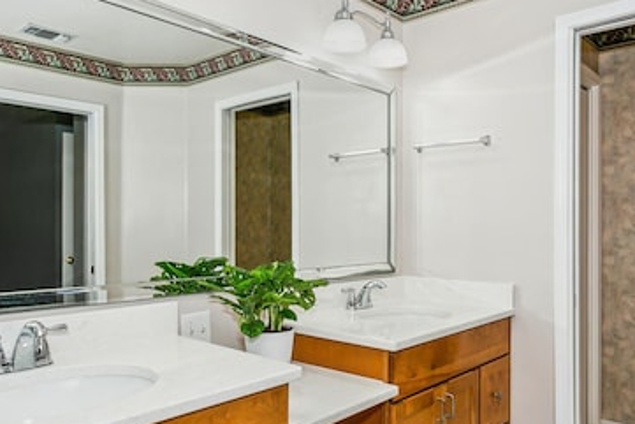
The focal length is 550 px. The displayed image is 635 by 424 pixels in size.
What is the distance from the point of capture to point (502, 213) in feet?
7.80

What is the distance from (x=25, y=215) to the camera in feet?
4.82

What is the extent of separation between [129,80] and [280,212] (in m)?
0.76

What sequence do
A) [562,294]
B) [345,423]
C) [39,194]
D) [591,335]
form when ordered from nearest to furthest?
[39,194] < [345,423] < [562,294] < [591,335]

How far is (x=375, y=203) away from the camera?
8.49 feet

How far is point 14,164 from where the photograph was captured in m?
1.45

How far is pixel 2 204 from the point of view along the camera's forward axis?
142cm

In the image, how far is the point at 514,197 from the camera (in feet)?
7.69

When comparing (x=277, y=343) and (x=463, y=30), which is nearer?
(x=277, y=343)

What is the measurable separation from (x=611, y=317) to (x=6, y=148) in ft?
10.1

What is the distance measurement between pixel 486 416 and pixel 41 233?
5.71ft

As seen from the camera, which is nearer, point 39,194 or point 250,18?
point 39,194

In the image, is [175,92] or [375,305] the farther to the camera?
[375,305]

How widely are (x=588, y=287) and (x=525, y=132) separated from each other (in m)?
1.23

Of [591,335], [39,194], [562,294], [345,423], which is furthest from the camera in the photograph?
[591,335]

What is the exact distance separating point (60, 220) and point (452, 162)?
5.56 ft

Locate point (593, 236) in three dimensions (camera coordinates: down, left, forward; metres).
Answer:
(0.14, -1.57, 3.06)

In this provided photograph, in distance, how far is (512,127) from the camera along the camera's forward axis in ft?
7.74

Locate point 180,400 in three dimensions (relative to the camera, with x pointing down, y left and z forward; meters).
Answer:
(0.38, 0.27, 1.09)

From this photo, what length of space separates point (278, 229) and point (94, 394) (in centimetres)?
100

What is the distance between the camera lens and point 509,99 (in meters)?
2.37

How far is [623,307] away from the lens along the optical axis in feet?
9.92

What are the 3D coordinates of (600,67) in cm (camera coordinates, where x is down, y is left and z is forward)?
(-83, -163, 314)
